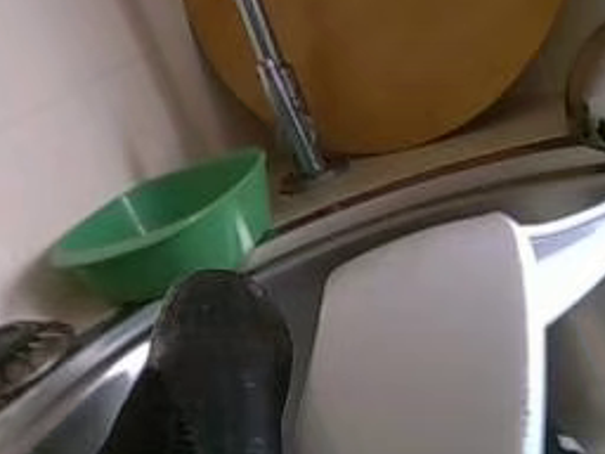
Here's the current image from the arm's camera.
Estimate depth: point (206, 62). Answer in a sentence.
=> Looking through the camera, point (206, 62) is about 27.2in away.
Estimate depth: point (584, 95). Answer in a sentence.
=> Looking through the camera, point (584, 95) is about 19.4in away.
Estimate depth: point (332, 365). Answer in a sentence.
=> Looking through the camera, point (332, 365) is about 2.9in away.
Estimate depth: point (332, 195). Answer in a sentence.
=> Looking through the camera, point (332, 195) is about 23.3in away.
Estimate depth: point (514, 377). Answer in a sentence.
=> Looking through the camera, point (514, 377) is about 2.5in away.
